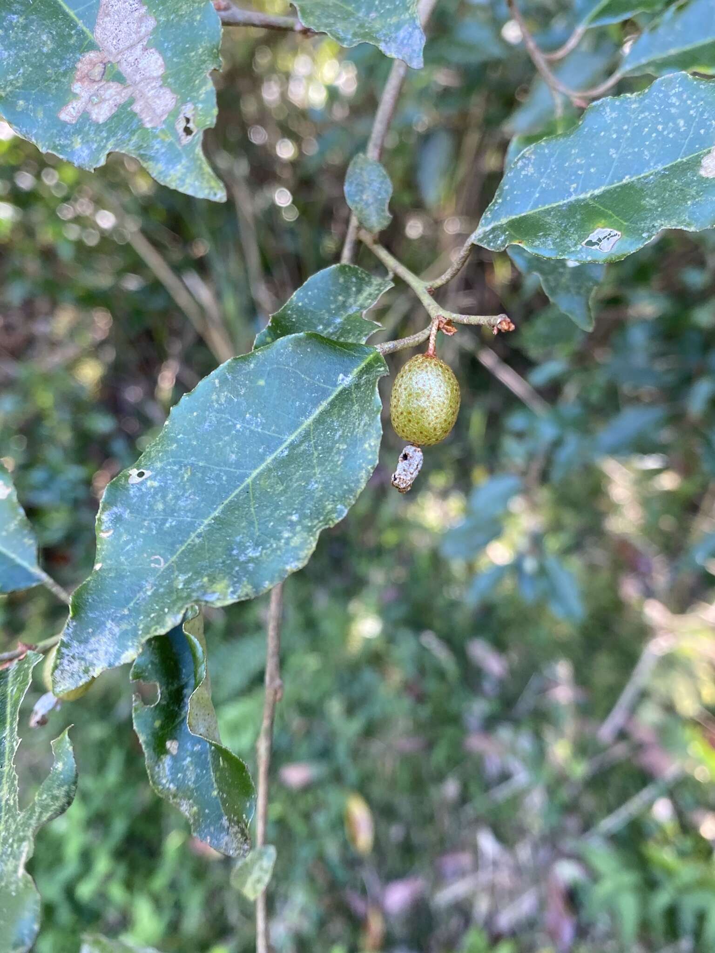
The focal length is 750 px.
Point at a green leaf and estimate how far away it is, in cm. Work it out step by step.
Position in the image: (228, 493)
Opposite edges: (53, 680), (371, 348)
Size in pixels = √((371 − 53)² + (680 − 348)²) = 460 px
True size ≈ 7.7 cm
Distance from the camera = focal length × true size / size in pixels = 750 × 7.7 / 460 = 12.6 cm
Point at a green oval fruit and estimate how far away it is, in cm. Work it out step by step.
Position in the image: (424, 400)
Opposite edges: (420, 445), (429, 355)
Size in pixels = √((429 − 420)² + (445 − 355)²) = 90 px
True size ≈ 1.6 cm
Distance from the camera = focal length × true size / size in pixels = 750 × 1.6 / 90 = 13.3 cm
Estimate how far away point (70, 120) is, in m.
0.131
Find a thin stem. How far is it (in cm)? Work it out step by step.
Position in the image: (424, 291)
Opposite edges: (358, 236), (499, 326)
Size in pixels = √((499 − 358)² + (326 − 236)²) = 167 px
True size ≈ 3.1 cm
Distance from the camera = focal length × true size / size in pixels = 750 × 3.1 / 167 = 13.9 cm
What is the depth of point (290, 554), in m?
0.122
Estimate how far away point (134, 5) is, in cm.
13.2
